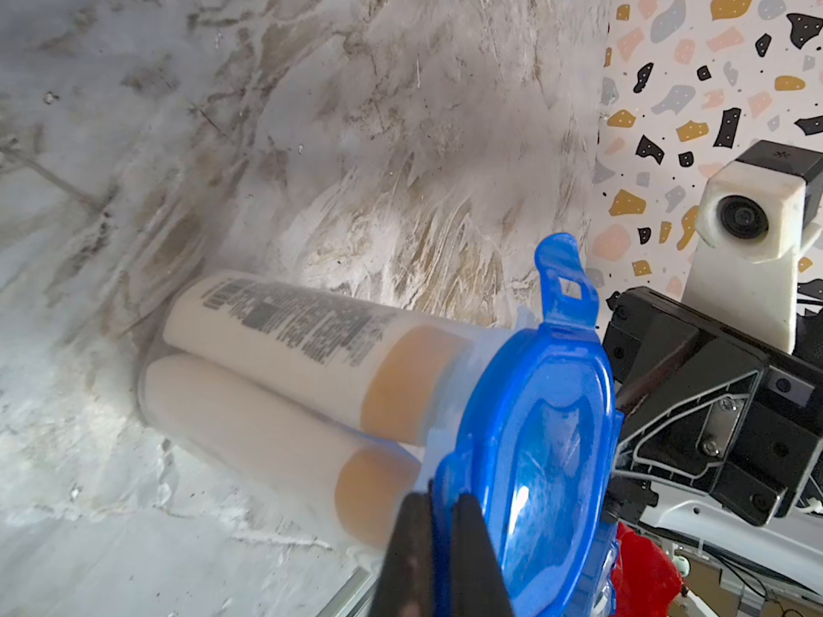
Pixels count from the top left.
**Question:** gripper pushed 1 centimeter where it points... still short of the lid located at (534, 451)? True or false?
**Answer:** true

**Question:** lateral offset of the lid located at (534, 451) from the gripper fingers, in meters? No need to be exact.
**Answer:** 0.02 meters right

